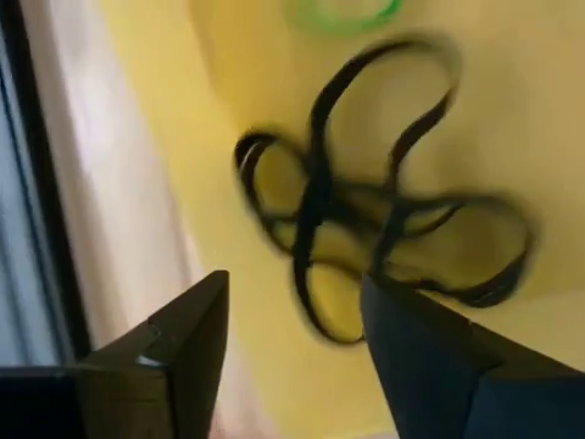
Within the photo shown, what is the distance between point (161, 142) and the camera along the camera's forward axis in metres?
0.246

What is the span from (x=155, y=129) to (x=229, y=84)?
5.9 centimetres

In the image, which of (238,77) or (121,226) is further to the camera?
(121,226)

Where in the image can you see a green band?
(344, 12)

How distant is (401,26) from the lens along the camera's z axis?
0.644 feet

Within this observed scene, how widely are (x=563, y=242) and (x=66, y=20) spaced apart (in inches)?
12.58

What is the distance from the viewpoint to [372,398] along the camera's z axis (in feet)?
0.736

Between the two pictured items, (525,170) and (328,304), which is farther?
(328,304)

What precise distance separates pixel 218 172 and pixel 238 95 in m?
0.046

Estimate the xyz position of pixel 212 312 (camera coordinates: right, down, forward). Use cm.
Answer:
(-1.7, 1.9, 8.1)

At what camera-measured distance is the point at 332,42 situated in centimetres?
20.6

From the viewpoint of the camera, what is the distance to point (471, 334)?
7.1 centimetres

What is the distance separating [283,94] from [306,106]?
15mm

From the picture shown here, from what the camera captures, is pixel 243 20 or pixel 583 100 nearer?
pixel 583 100

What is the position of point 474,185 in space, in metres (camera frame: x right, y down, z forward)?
(0.087, -0.016, 0.194)

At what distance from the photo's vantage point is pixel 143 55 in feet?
0.791

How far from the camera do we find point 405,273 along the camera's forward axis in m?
0.206

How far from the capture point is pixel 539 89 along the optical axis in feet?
0.600
